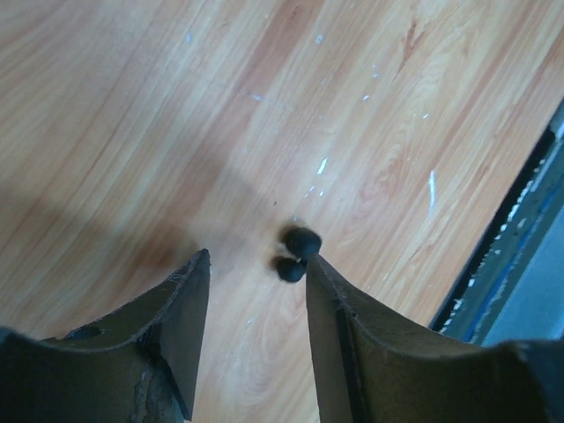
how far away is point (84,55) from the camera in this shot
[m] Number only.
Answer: 0.102
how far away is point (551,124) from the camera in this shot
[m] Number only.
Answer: 0.348
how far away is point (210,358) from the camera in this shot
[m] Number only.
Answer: 0.174
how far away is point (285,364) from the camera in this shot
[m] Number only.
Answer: 0.215
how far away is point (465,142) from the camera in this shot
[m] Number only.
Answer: 0.257
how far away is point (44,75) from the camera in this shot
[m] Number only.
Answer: 0.098
